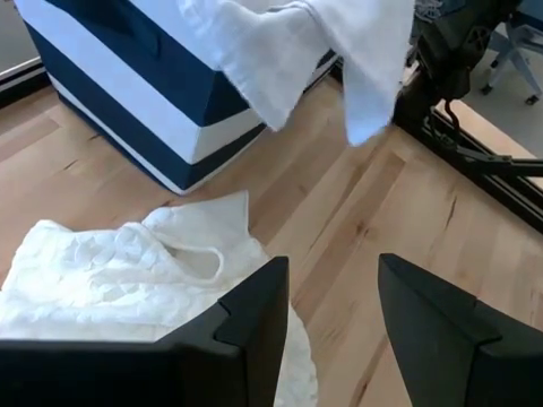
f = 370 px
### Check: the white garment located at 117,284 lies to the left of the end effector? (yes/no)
yes

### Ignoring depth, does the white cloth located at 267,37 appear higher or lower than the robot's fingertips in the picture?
The white cloth located at 267,37 is higher in the picture.

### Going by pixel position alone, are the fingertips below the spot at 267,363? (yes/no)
No.

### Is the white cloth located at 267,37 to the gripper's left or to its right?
Left, as far as I can tell.

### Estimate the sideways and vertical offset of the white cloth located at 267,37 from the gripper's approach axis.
You'd move 2.7 centimeters left and 7.5 centimeters up.

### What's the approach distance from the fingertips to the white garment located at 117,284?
Roughly 13.8 centimeters.

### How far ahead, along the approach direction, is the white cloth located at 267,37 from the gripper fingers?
About 13.1 centimeters, forward only.

